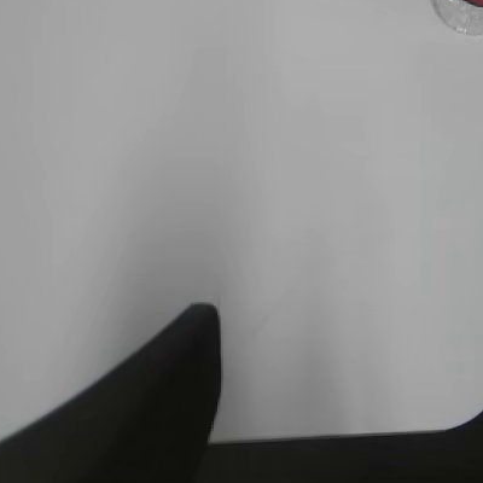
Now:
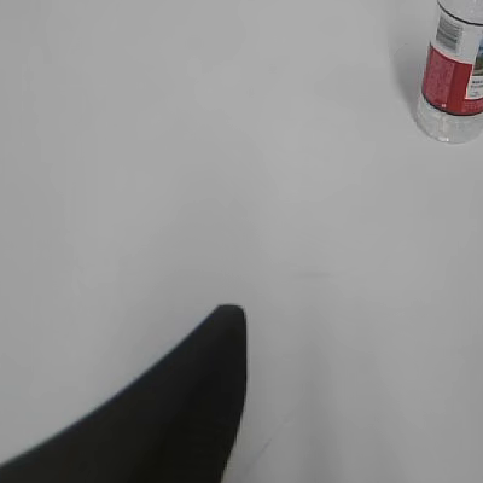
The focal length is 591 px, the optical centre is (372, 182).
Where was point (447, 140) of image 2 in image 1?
[464, 31]
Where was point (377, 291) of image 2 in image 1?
[380, 180]
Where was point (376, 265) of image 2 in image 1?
[381, 154]
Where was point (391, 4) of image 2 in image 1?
out of view
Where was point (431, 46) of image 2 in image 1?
out of view
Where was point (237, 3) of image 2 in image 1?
out of view
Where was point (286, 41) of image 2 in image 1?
out of view
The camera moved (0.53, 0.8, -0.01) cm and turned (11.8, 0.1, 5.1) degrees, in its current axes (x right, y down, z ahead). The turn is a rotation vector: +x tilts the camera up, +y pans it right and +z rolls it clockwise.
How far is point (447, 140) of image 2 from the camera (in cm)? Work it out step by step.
Same point in image 1: (464, 31)
Lens distortion: small
Corrected for the turn = (464, 31) rotated by (-11.8, -0.1, -5.1) degrees = (452, 149)
Shift in y = 149 - 140 = 9 px, too small to triangulate
Depth by eye ≈ 49.0 cm
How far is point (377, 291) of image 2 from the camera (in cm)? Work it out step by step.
Same point in image 1: (380, 180)
Lens distortion: small
Corrected for the turn = (380, 180) rotated by (-11.8, -0.1, -5.1) degrees = (384, 303)
Shift in y = 303 - 291 = 12 px
Pixels from centre = 303 - 182 = 121 px
Depth = (focal length × move down - pixels from centre × move ahead) / shift = (591 × 0.8 - 121 × (-0.01)) / 12 = (472.8 - (-1.21)) / 12 = 474.01 / 12 = 39.5 cm
